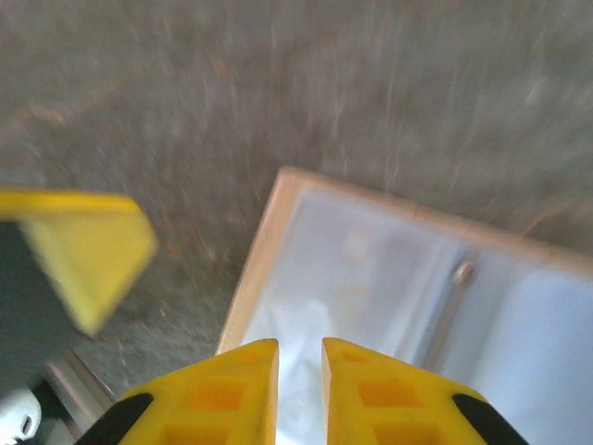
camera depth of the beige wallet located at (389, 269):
124 mm
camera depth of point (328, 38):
165 mm
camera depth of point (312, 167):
158 mm
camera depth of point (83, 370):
208 mm
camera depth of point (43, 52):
297 mm
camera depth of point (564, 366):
100 mm
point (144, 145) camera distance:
215 mm
